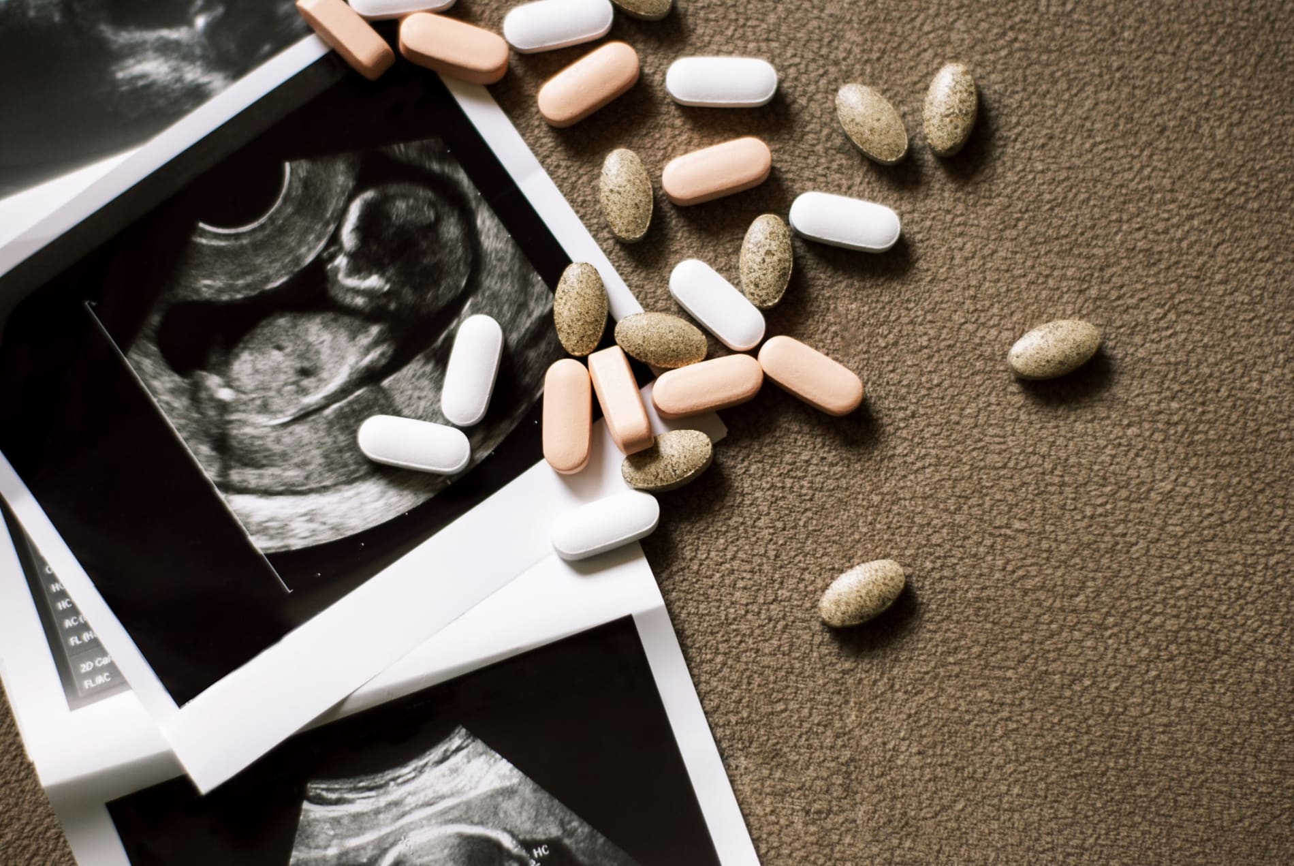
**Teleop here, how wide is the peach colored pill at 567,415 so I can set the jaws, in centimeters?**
0.8 cm

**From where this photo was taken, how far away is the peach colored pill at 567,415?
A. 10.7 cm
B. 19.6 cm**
B.

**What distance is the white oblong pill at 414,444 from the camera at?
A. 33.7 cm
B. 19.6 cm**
B.

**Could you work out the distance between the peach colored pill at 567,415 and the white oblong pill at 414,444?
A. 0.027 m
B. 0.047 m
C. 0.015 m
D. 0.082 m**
A.

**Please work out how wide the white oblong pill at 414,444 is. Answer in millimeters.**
8 mm

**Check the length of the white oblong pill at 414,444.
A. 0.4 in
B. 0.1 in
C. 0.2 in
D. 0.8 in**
D.

